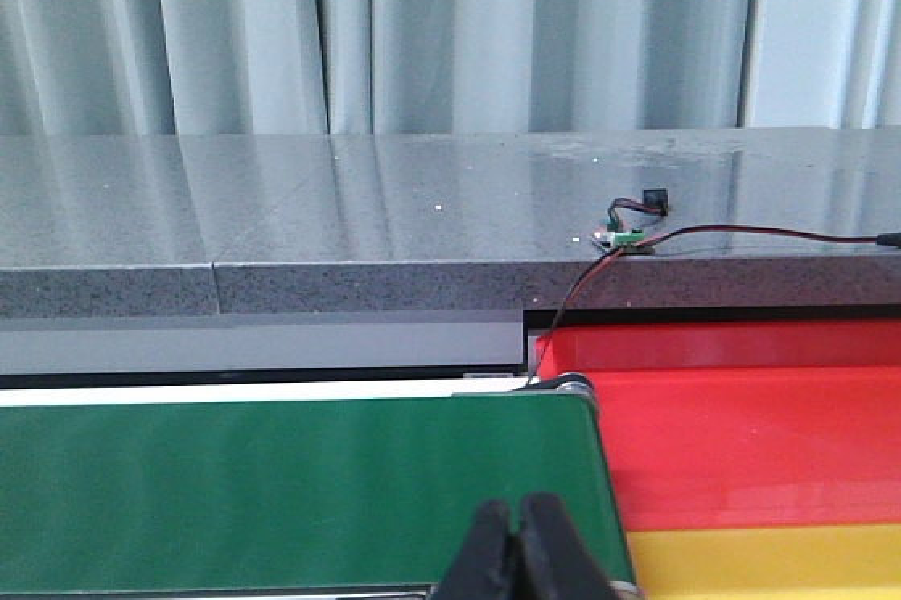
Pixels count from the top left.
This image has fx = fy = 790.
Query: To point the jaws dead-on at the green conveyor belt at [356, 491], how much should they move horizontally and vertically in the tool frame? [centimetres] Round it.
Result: Shift 7 centimetres to the left and 11 centimetres down.
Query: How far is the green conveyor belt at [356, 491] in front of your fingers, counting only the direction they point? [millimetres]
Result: About 206 millimetres.
